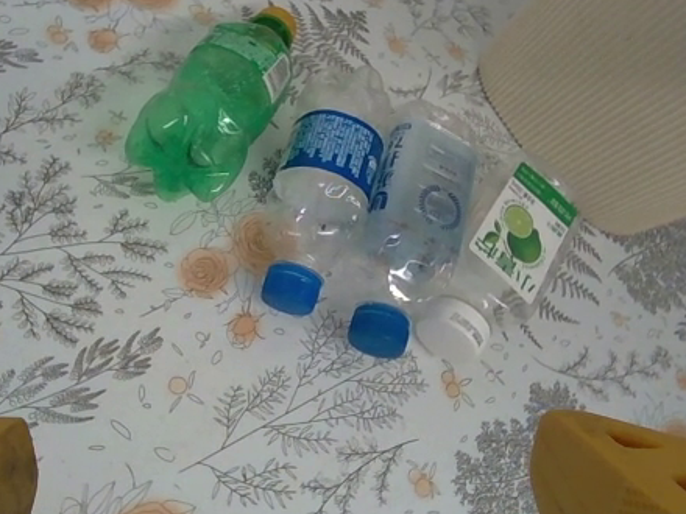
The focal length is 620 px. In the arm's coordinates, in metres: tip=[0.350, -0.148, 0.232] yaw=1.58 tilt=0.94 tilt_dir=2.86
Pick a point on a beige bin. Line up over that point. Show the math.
Beige bin: at (644, 77)
Going straight down, the gripper lands at: (112, 489)
Error right in the image ~ 0.298 m
Error up in the image ~ 0.238 m
Image right, in the arm's axes = (cos(yaw), sin(yaw)) = (cos(1.58), sin(1.58)) = (-0.009, 1.000)
Image up, in the arm's axes = (-sin(yaw), cos(yaw)) = (-1.000, -0.009)
Move = error right * image right + error up * image up = 0.298 * (-0.009, 1.000) + 0.238 * (-1.000, -0.009) = (-0.241, 0.296) m
New position = tip + move = (0.350, -0.148) + (-0.241, 0.296) = (0.109, 0.148) m
Distance to move = sqrt((-0.241)**2 + 0.296**2) = 0.382 m
Lined up before the move (within 0.02 m)? 0.382 >= 0.02, so no
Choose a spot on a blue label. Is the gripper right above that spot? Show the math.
Blue label: at (335, 147)
Going straight down, the gripper lands at: (112, 489)
Error right in the image ~ 0.100 m
Error up in the image ~ 0.174 m
Image right, in the arm's axes = (cos(yaw), sin(yaw)) = (cos(1.58), sin(1.58)) = (-0.009, 1.000)
Image up, in the arm's axes = (-sin(yaw), cos(yaw)) = (-1.000, -0.009)
Move = error right * image right + error up * image up = 0.100 * (-0.009, 1.000) + 0.174 * (-1.000, -0.009) = (-0.175, 0.098) m
New position = tip + move = (0.350, -0.148) + (-0.175, 0.098) = (0.175, -0.050) m
Distance to move = sqrt((-0.175)**2 + 0.098**2) = 0.201 m
Lined up (within 0.02 m)? 0.201 >= 0.02, so no
